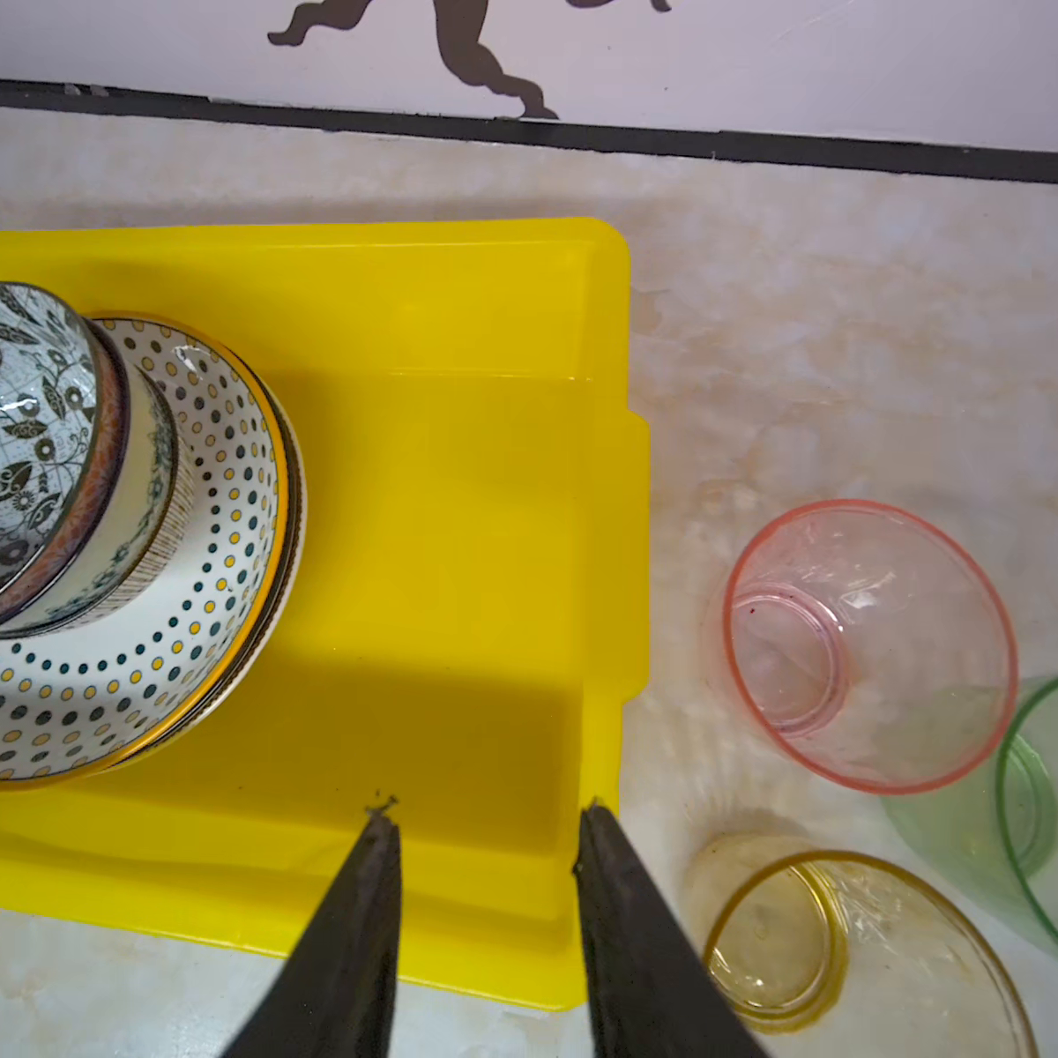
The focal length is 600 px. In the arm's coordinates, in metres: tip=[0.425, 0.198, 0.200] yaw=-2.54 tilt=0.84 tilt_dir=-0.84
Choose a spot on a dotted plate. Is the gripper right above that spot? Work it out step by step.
Dotted plate: pixel (7, 714)
Spot straight below the gripper: (534, 780)
Gap right in the picture ≈ -0.229 m
Gap up in the picture ≈ 0.027 m
Picture right, in the arm's axes = (cos(yaw), sin(yaw)) = (cos(-2.54), sin(-2.54)) = (-0.824, -0.566)
Picture up, in the arm's axes = (-sin(yaw), cos(yaw)) = (0.566, -0.824)
Move = gap right * picture right + gap up * picture up = -0.229 * (-0.824, -0.566) + 0.027 * (0.566, -0.824) = (0.204, 0.107) m
Target = tip + move = (0.425, 0.198) + (0.204, 0.107) = (0.629, 0.305) m
Length of the move = sqrt(0.204^2 + 0.107^2) = 0.230 m
Lined up (within 0.02 m)? 0.230 >= 0.02, so no
